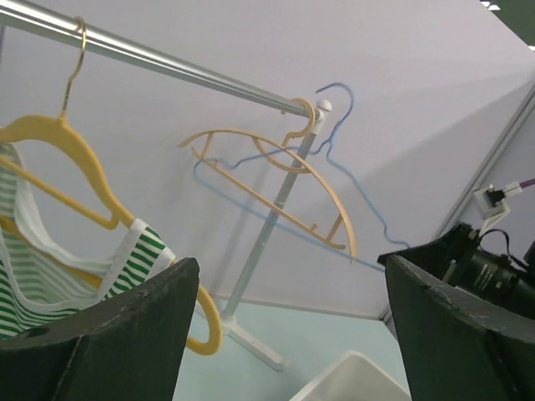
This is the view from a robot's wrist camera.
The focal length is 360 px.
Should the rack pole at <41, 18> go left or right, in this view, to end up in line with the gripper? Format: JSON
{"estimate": "right"}
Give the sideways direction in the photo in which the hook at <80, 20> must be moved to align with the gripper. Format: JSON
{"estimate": "right"}
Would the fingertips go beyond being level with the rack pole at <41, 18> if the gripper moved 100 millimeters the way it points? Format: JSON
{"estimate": false}
